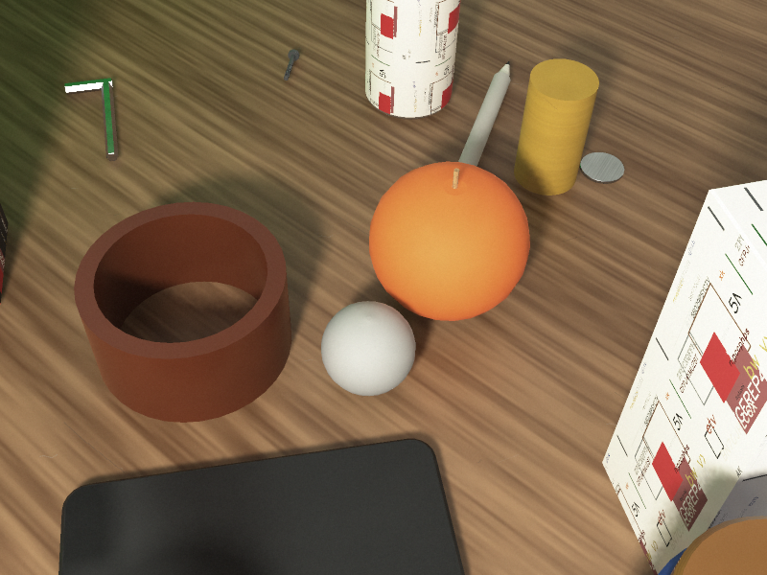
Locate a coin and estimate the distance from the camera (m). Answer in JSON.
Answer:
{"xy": [601, 168], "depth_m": 0.534}

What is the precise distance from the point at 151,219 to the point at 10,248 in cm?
10.1

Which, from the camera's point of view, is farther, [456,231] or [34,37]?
[34,37]

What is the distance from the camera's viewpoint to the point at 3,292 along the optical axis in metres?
0.466

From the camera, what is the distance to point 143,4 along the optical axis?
0.636 meters

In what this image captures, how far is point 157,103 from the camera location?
56.7 cm

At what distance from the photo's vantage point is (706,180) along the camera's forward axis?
0.532 m

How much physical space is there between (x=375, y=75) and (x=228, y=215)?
15.5 cm

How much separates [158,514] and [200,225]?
0.137 m

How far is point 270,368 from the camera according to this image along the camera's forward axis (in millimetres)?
424

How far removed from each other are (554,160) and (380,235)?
0.127m

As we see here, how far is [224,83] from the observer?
1.905ft

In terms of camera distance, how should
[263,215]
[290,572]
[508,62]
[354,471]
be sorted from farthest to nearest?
[508,62], [263,215], [354,471], [290,572]

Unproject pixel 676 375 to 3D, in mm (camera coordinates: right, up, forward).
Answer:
(103, -31, 327)

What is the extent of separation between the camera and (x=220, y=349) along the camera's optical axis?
0.387 metres

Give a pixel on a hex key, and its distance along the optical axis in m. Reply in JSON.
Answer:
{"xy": [106, 109], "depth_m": 0.552}

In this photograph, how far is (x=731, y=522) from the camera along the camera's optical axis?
0.862 feet

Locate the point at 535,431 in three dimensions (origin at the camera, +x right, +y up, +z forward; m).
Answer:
(0.068, -0.065, 0.420)

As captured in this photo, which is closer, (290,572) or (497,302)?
(290,572)
